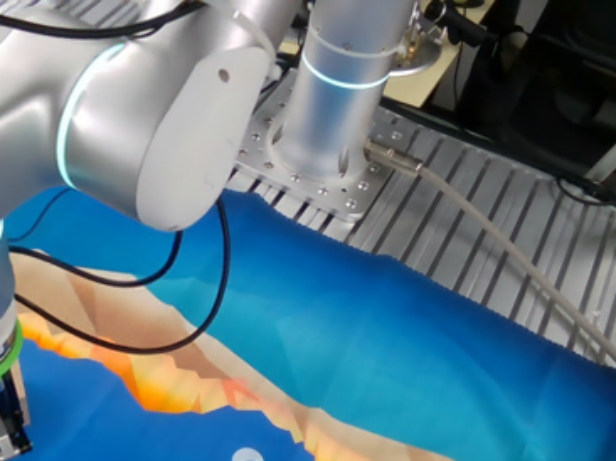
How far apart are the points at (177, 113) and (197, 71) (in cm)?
2.8
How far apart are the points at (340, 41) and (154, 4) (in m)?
0.57
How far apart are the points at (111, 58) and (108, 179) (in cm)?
7.4
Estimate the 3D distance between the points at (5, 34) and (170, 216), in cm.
14.7
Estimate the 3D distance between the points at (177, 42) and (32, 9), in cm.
11.4
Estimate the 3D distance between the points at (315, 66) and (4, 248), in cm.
63.6
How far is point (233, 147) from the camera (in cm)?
48.1
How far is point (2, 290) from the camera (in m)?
0.54
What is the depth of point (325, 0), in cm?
96.4
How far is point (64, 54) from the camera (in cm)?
45.6
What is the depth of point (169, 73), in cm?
44.6
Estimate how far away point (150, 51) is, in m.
0.45
